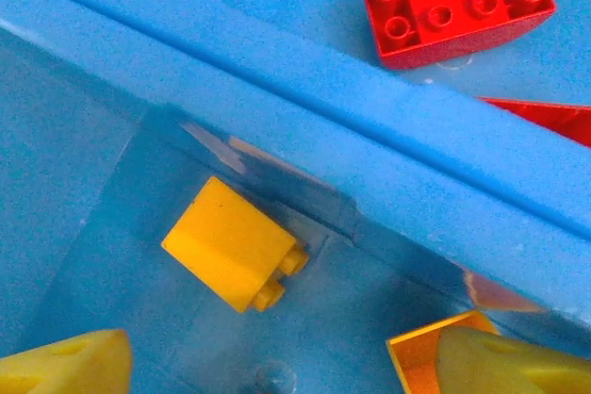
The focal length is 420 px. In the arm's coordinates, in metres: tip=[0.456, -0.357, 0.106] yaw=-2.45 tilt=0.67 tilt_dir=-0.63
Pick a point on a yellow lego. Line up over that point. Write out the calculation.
Yellow lego: pixel (224, 240)
Where the gripper would land: (317, 320)
Offset right in the picture ≈ -0.029 m
Offset up in the picture ≈ 0.029 m
Picture right, in the arm's axes = (cos(yaw), sin(yaw)) = (cos(-2.45), sin(-2.45)) = (-0.770, -0.638)
Picture up, in the arm's axes = (-sin(yaw), cos(yaw)) = (0.638, -0.770)
Move = offset right × picture right + offset up × picture up = -0.029 × (-0.770, -0.638) + 0.029 × (0.638, -0.770) = (0.041, -0.004) m
Target = tip + move = (0.456, -0.357) + (0.041, -0.004) = (0.497, -0.361) m
Length of the move = √(0.041² + (-0.004)²) = 0.041 m
Lined up to begin with (within 0.02 m)? 0.041 ≥ 0.02, so no
